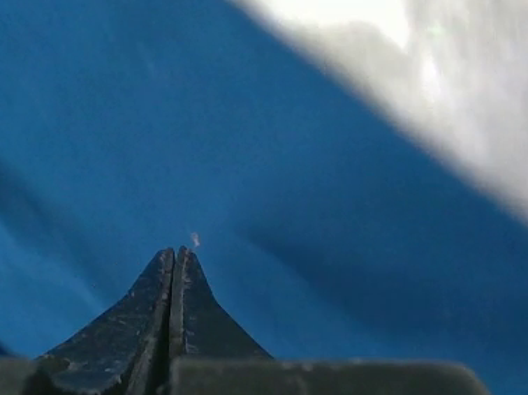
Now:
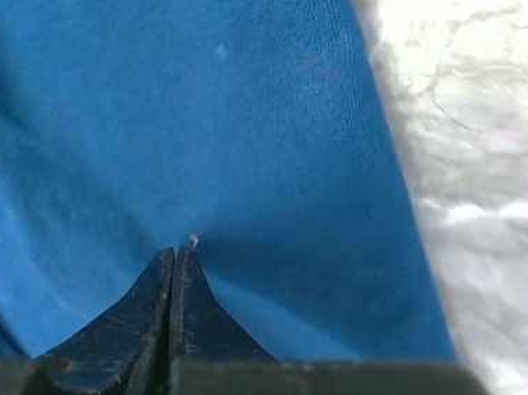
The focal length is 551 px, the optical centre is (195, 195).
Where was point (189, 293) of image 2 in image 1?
on the gripper
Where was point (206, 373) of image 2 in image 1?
on the gripper
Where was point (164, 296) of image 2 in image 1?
on the gripper
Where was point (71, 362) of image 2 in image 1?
on the gripper
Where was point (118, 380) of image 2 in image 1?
on the gripper
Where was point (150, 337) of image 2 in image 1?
on the gripper
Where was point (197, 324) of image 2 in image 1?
on the gripper
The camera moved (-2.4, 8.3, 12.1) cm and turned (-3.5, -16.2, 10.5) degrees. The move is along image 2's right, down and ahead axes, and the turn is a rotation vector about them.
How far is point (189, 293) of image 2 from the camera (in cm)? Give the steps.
In image 1: it moves with the camera, so can't triangulate
Depth ≈ 10.9 cm
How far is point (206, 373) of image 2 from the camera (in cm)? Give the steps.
In image 1: it moves with the camera, so can't triangulate
Depth ≈ 3.4 cm
